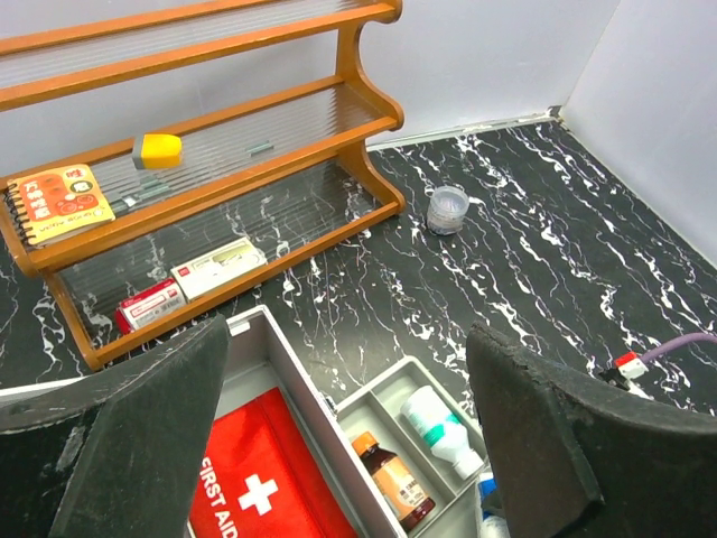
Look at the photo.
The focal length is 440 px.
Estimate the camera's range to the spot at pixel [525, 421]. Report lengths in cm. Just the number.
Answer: 9.7
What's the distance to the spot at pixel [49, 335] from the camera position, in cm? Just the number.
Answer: 53.6
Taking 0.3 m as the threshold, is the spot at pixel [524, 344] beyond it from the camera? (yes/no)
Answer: Yes.
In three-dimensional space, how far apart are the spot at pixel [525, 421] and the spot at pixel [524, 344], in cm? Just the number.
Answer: 53.8
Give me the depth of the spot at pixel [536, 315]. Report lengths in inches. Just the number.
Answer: 24.6
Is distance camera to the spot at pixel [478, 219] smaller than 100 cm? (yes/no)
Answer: Yes.
